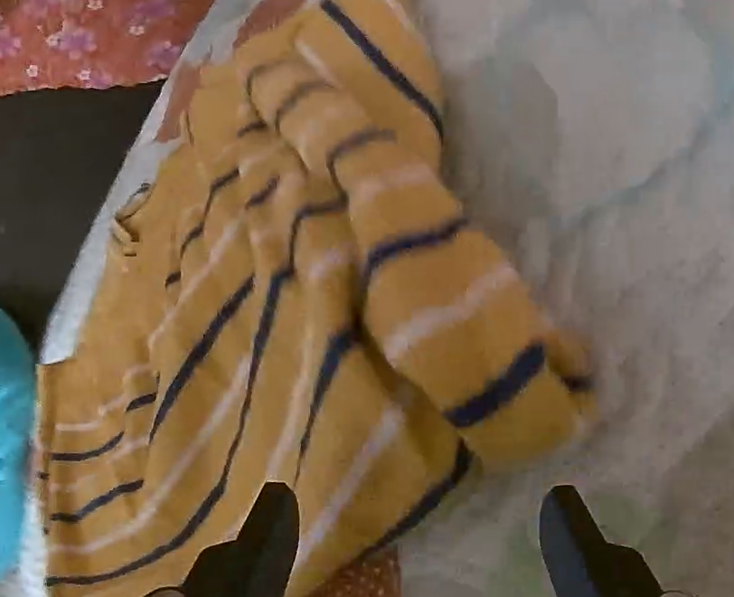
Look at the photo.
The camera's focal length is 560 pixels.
How much more depth does the spot at (503,289) have than the spot at (278,519)?
Answer: Approximately 0.029m.
Which is closer to the camera if you compare the spot at (719,515) and the spot at (545,489)?
Answer: I'd say the spot at (719,515).
Which is closest to the camera between the spot at (88,133) and the spot at (492,199)?
Answer: It looks like the spot at (492,199) is nearer.
Could you work out the distance between the spot at (503,289) and the spot at (492,199)?
Answer: 0.051m or so.
